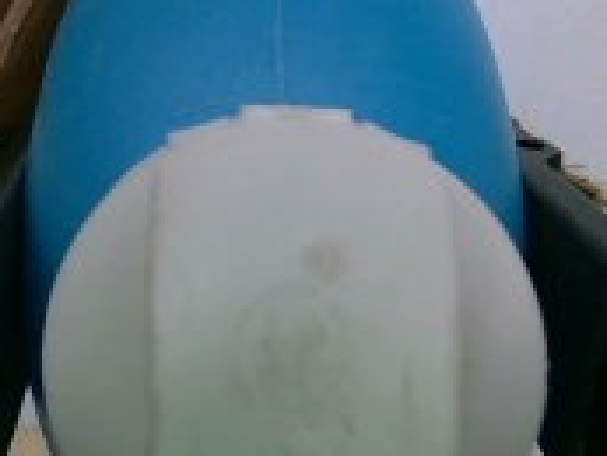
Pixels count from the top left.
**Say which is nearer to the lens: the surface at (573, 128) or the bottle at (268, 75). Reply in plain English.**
The bottle at (268, 75) is closer.

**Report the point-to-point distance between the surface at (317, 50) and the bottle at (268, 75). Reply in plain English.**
Roughly 0.2 in in a straight line.

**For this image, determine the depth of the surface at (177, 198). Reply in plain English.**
About 2.4 in from the camera.

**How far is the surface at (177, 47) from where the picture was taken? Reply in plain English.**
3.0 in or so.

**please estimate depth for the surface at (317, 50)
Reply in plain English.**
About 3.0 in.

